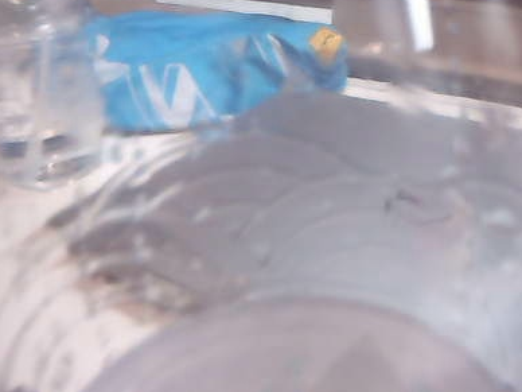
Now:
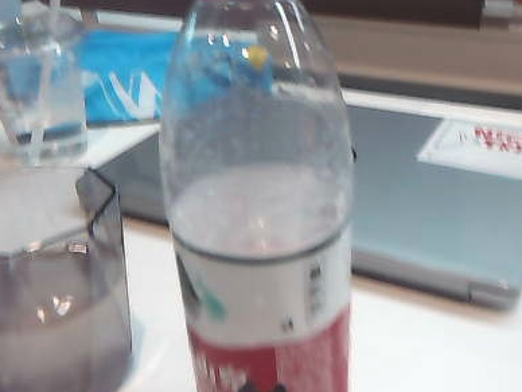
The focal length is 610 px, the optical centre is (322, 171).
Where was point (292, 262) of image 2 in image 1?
out of view
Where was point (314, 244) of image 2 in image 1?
out of view
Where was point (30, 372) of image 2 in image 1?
out of view
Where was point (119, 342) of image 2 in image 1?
out of view
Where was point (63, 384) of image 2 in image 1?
out of view
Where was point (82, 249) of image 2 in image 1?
out of view
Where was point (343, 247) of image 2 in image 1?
out of view
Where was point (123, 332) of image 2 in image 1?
out of view
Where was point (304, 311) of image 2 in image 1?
out of view
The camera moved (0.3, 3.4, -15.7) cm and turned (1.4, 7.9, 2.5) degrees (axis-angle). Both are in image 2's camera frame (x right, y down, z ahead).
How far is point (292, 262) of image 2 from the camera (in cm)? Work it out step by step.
In image 1: out of view, so can't triangulate
Estimated depth ≈ 19.5 cm
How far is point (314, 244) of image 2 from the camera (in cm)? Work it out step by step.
In image 1: out of view, so can't triangulate
Estimated depth ≈ 19.6 cm
